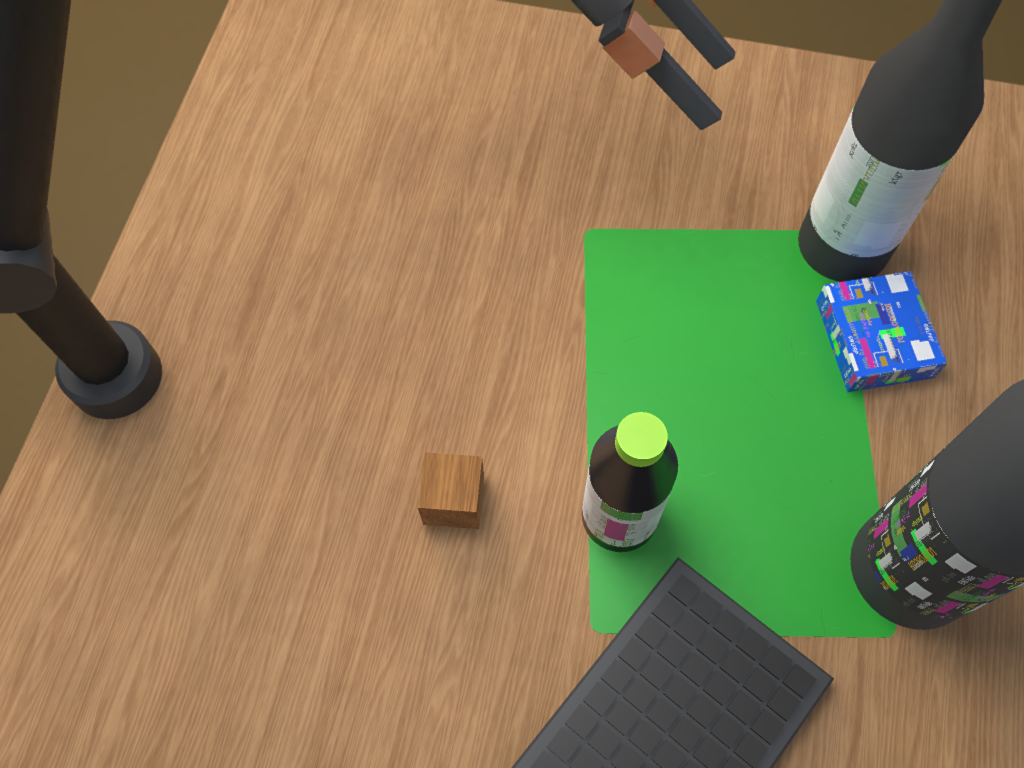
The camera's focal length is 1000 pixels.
real distance the box located at x=880, y=331 to the bottle located at x=628, y=483	0.279 m.
estimated depth of the bottle located at x=628, y=483	0.612 m.
distance the surface at x=722, y=692 to the surface at x=532, y=319	0.317 m.
the surface at x=532, y=319 observed depth	0.805 m.
viewer distance to the surface at x=462, y=38	0.929 m.
Distance (the surface at x=462, y=38, the cube located at x=451, y=490)	0.457 m.
estimated 3D distance, the surface at x=39, y=129 to the surface at x=921, y=485	0.528 m.
far object the box located at x=880, y=331 vs the surface at x=921, y=485	The box located at x=880, y=331.
